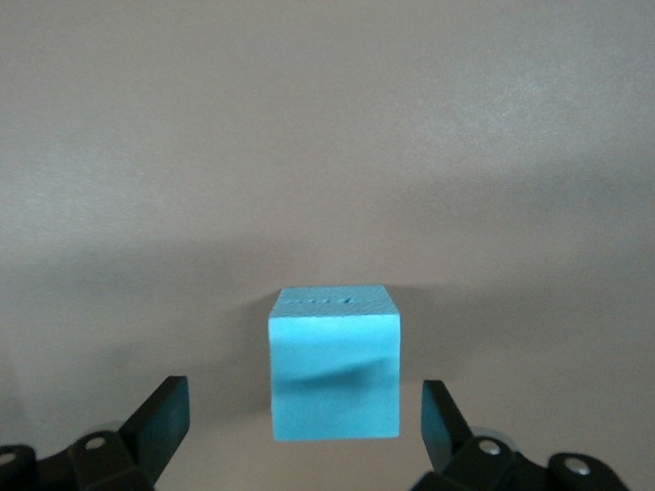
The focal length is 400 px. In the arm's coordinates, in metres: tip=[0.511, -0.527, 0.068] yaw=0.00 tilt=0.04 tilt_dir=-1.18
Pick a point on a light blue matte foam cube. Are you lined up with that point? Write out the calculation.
Light blue matte foam cube: at (335, 363)
Spot straight below the gripper: (306, 393)
Offset right in the picture ≈ 0.012 m
Offset up in the picture ≈ 0.014 m
Picture right, in the arm's axes = (cos(yaw), sin(yaw)) = (cos(0.00), sin(0.00)) = (1.000, 0.000)
Picture up, in the arm's axes = (-sin(yaw), cos(yaw)) = (0.000, 1.000)
Move = offset right × picture right + offset up × picture up = 0.012 × (1.000, 0.000) + 0.014 × (0.000, 1.000) = (0.012, 0.014) m
New position = tip + move = (0.511, -0.527) + (0.012, 0.014) = (0.523, -0.513) m
Length of the move = √(0.012² + 0.014²) = 0.018 m
Lined up (within 0.02 m)? 0.018 < 0.02, so yes
